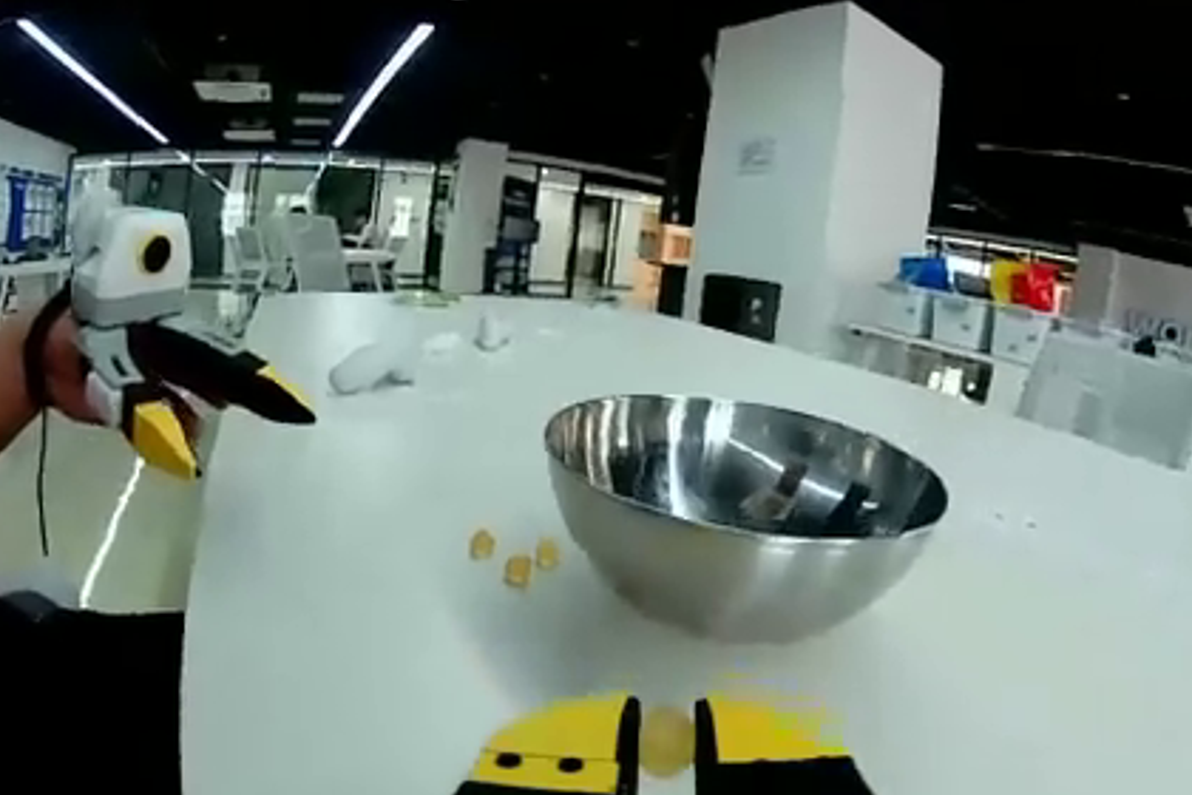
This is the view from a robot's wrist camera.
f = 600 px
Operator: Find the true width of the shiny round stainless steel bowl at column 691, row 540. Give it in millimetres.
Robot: 154 millimetres
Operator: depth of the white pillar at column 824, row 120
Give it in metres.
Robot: 2.85 metres
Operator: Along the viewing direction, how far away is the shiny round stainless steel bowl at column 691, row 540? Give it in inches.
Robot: 8 inches
